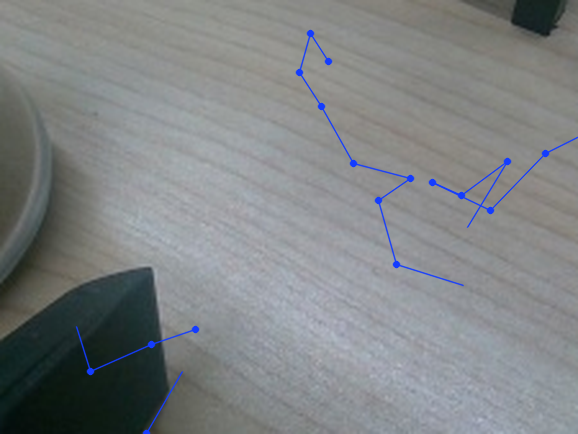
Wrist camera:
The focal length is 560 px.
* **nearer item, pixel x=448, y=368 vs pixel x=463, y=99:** Pixel x=448, y=368
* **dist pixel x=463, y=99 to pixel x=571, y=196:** 2.5 cm
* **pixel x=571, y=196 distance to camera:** 7.9 cm
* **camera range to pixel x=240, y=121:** 9.4 cm
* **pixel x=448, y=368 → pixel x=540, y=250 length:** 2.2 cm
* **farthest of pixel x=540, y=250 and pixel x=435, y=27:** Pixel x=435, y=27
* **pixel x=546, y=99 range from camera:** 9.0 cm
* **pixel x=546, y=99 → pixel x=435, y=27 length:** 2.5 cm
